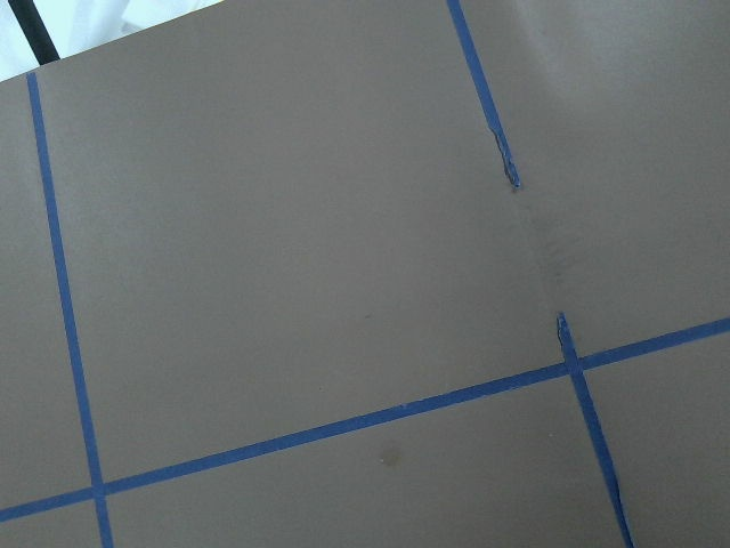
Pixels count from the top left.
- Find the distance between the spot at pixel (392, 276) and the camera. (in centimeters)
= 43.7
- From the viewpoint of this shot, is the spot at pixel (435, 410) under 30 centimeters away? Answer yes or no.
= no
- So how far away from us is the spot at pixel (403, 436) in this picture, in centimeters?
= 41.7
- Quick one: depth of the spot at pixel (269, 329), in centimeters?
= 44.5
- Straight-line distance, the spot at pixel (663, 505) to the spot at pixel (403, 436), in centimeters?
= 19.4
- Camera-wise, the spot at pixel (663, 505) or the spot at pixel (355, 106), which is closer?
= spot at pixel (663, 505)
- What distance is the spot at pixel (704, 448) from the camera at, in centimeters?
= 38.6
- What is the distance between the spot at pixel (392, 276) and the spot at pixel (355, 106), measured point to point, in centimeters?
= 15.4
